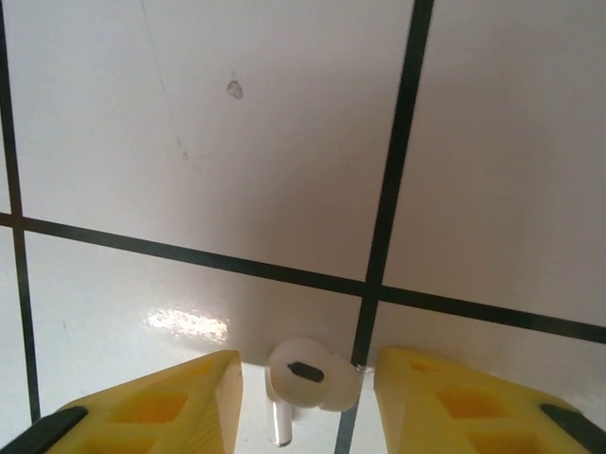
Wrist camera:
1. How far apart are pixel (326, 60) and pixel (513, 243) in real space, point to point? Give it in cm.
5.5 centimetres
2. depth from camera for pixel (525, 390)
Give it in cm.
6.7 centimetres
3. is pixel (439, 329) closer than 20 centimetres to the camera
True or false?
true
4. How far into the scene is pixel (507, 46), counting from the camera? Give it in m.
0.070 metres
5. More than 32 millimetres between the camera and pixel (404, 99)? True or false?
true
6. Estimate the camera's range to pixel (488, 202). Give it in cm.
7.8 centimetres
